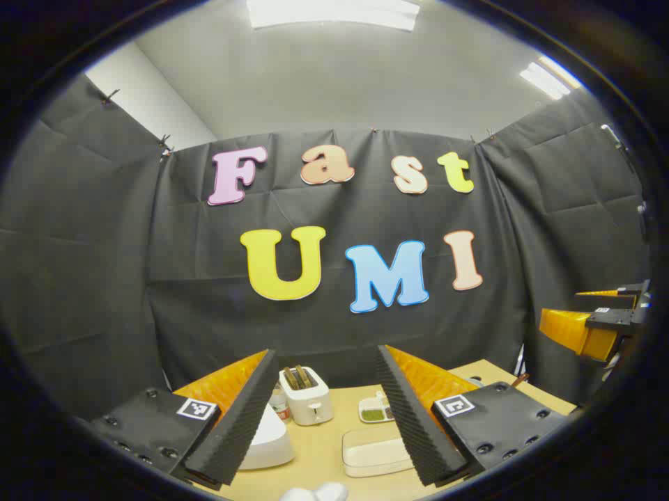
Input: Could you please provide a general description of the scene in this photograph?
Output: The photograph is a wide-angle view from between the two black and orange jaws of a gripper, facing a dark curtain decorated with large colourful letters. Below the curtain, several household items, including a white toaster, rest on a light-coloured surface. Another orange and black device is visible at the right side.
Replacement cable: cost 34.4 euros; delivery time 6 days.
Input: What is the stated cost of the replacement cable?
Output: The replacement cable costs 34.4 euros.
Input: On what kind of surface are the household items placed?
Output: A light wood-coloured tabletop.
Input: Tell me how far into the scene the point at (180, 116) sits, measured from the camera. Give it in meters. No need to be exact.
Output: 1.54 metres
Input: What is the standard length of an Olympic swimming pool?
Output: 50 metres.
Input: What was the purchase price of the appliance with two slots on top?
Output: The photograph cannot show that.
